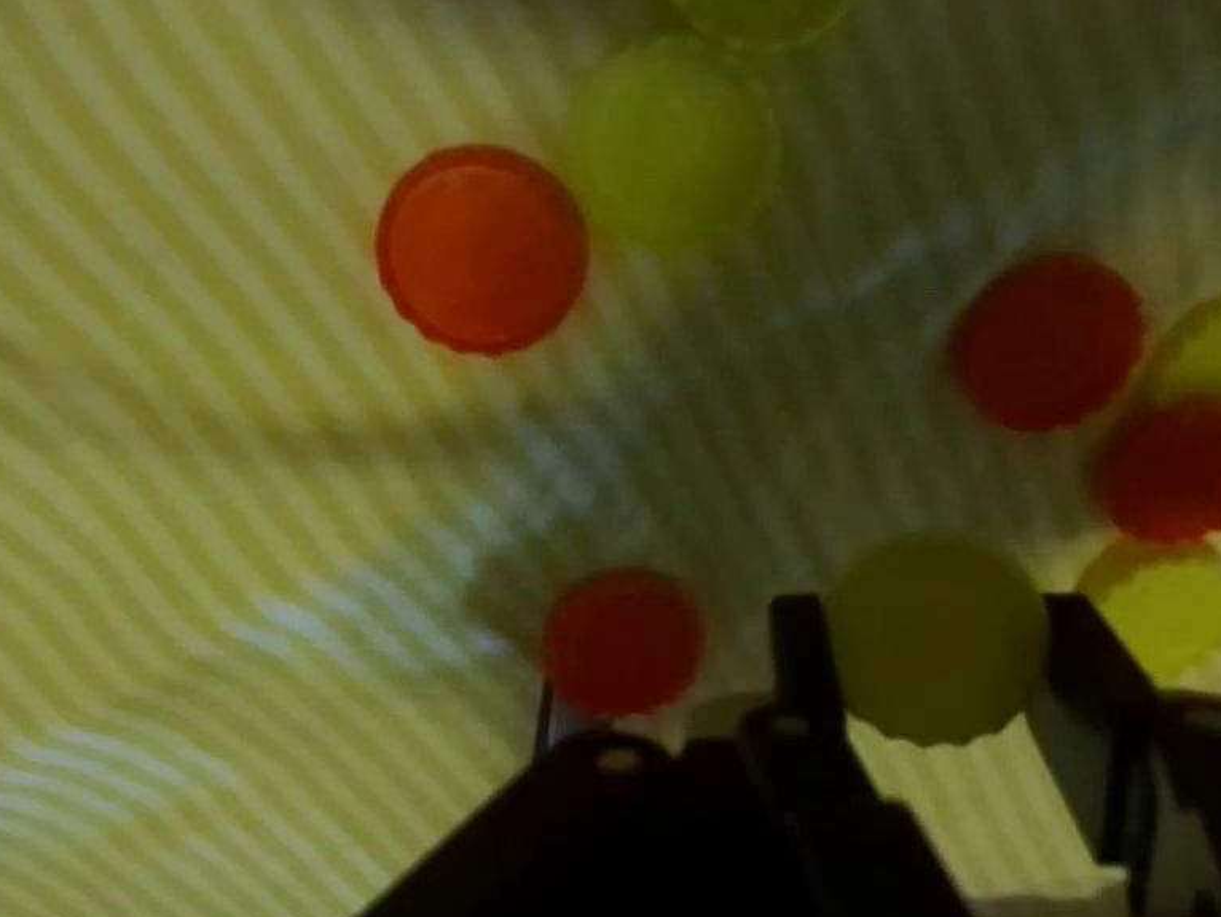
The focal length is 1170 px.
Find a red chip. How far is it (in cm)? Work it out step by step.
Position in the image: (1049, 335)
Edge pixels: (981, 412), (1118, 274)
Size in pixels = sqrt((1118 - 981)**2 + (412 - 274)**2) = 194 px
True size ~ 3.2 cm
Distance from the camera = focal length * true size / size in pixels = 1170 * 3.2 / 194 = 19.3 cm
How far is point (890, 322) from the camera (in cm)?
19.5
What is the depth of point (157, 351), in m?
0.185
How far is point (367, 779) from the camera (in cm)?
23.5
